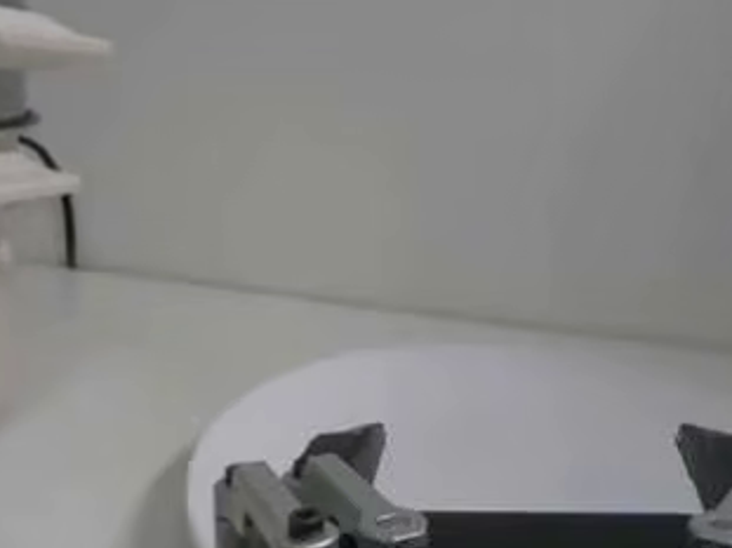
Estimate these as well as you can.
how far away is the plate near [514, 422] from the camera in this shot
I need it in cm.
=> The depth is 44 cm.
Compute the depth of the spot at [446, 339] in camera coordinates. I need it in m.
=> 0.59 m, roughly.
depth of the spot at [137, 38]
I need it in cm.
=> That's 63 cm.
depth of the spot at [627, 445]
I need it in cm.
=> Its depth is about 43 cm.
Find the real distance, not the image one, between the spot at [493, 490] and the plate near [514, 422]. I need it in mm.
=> 74 mm
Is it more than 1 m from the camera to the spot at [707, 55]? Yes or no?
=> No
